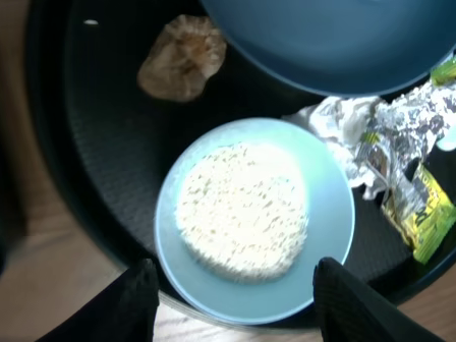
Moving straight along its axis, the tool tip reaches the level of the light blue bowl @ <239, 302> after 73 mm.
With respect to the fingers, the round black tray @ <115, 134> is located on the left.
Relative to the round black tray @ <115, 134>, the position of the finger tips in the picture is lower.
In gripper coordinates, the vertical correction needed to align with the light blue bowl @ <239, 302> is 98 mm down.
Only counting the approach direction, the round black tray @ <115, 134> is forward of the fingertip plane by 133 mm.
